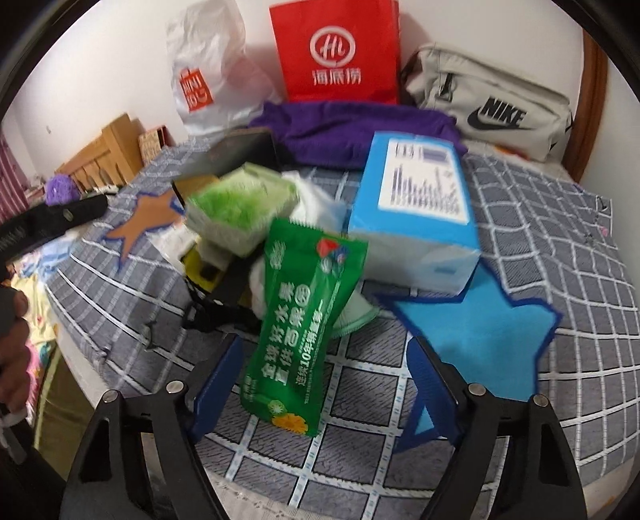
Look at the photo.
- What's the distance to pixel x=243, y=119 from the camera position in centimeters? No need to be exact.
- Depth: 42cm.
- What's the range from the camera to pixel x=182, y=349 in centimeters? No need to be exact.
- Maybe 17cm.
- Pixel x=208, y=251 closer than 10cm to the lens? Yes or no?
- No.
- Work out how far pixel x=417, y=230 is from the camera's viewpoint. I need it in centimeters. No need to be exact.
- Maybe 14cm.
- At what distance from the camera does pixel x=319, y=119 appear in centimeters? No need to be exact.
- 39cm, roughly.
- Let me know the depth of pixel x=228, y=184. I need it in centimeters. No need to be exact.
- About 16cm from the camera.
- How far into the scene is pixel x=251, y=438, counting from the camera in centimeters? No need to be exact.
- I'd say 13cm.
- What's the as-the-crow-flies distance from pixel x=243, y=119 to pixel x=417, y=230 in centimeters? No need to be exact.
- I get 47cm.
